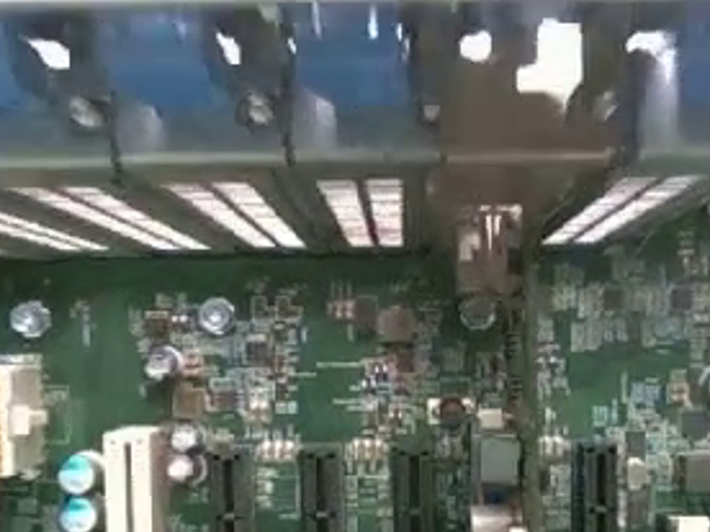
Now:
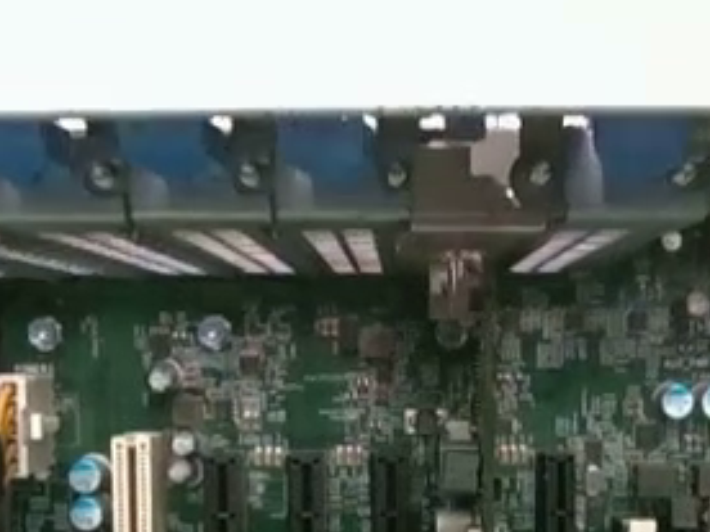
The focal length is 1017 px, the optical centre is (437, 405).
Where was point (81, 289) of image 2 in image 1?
[70, 269]
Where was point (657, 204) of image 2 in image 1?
out of view
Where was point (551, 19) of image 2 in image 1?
out of view
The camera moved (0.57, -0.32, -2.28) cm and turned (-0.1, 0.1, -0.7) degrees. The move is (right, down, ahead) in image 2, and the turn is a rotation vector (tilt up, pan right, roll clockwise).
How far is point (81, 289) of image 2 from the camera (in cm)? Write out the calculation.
Match in image 1: (70, 269)
Lens distortion: small
With the camera's turn undone = (70, 269) rotated by (0.1, -0.1, 0.7) degrees = (70, 263)
Parallax in y = 263 - 289 = -26 px
Pixels from centre = 263 - 405 = -142 px
Depth = (focal length * move down - pixels from centre * move ahead) / parallax = (1017 * (-0.32) - (-142) * (-2.28)) / (-26) = (-325.44 - 323.76) / (-26) = -649.2 / (-26) = 25.0 cm
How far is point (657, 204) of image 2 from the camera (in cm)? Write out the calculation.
Match in image 1: out of view, so can't triangulate
Depth by eye ~ 14.5 cm
